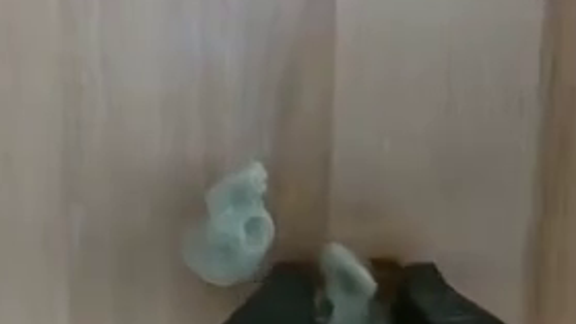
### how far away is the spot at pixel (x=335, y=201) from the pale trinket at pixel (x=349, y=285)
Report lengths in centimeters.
1.3 cm

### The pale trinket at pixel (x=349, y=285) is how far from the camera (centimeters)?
10.4 cm

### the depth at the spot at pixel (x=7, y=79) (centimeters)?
10.8 cm

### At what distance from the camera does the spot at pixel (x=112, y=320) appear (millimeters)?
111 mm

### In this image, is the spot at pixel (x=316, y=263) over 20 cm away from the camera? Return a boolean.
false

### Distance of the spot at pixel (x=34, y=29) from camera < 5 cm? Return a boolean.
false

